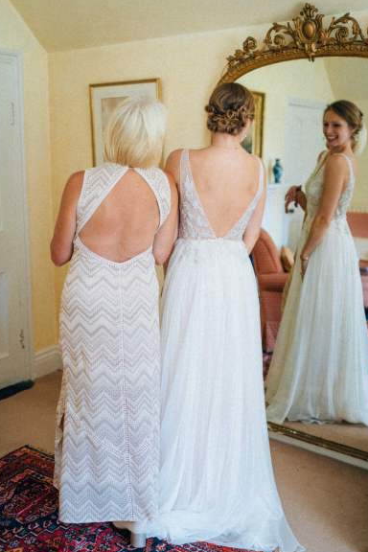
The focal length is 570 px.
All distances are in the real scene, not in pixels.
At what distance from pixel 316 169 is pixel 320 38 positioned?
0.56 m

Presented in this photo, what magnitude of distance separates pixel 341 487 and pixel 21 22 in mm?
3019

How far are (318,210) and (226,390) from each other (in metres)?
1.01

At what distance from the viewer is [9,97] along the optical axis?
3286 millimetres

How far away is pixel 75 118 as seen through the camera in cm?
350

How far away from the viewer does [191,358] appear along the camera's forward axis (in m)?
2.10

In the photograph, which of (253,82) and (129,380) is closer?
(129,380)

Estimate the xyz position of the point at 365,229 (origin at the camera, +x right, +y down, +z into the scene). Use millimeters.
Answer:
(805, -206, 2525)

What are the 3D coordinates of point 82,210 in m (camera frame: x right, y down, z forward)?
(-0.33, -0.21, 1.84)

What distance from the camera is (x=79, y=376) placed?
6.46 ft

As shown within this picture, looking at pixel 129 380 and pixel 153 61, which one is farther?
pixel 153 61

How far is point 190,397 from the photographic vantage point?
2.11m

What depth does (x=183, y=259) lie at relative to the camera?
2.13m

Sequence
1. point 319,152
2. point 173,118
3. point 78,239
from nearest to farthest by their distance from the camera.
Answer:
point 78,239, point 319,152, point 173,118

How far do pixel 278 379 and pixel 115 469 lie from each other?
1.10 metres

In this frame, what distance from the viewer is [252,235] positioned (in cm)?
222

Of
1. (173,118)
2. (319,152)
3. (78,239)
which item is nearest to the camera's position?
(78,239)

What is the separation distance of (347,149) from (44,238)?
6.62 feet

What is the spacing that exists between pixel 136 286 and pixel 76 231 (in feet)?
0.89

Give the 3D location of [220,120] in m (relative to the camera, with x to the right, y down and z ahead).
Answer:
(0.13, -0.55, 2.02)

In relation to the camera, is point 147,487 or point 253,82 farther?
point 253,82

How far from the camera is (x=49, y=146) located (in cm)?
363

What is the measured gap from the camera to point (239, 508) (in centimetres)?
216
